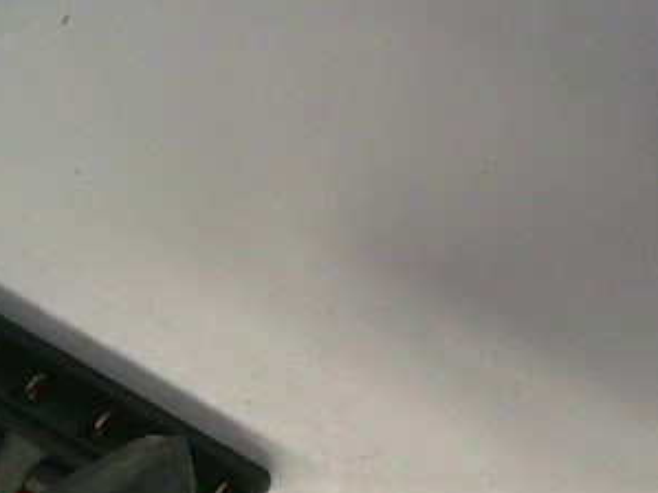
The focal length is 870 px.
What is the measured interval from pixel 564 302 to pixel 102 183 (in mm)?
108

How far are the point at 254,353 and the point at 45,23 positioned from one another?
0.281 ft

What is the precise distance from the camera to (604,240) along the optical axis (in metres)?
0.185

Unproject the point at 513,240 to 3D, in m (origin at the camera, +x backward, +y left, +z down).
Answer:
(-0.190, -0.041, -0.001)

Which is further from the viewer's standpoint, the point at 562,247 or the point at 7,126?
the point at 7,126

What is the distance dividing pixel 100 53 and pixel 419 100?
0.234 ft

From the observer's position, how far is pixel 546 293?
0.189 metres

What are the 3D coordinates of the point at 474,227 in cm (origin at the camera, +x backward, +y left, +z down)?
(-19.1, -3.2, -0.4)

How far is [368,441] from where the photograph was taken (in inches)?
7.87

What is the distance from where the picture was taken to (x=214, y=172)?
0.663 feet

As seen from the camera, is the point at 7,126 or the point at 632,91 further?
the point at 7,126

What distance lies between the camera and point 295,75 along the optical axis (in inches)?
7.74

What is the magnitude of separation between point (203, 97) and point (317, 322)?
0.182ft

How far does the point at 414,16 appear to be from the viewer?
7.49 inches

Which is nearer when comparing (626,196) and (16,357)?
(626,196)

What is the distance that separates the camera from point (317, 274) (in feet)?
0.654

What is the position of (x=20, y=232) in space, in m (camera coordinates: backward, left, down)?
(-0.213, 0.070, -0.002)

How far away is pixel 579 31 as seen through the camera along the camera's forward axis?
0.183m

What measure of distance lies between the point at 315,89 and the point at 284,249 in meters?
0.036

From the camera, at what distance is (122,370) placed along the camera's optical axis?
0.691 feet

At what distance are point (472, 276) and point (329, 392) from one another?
0.043m
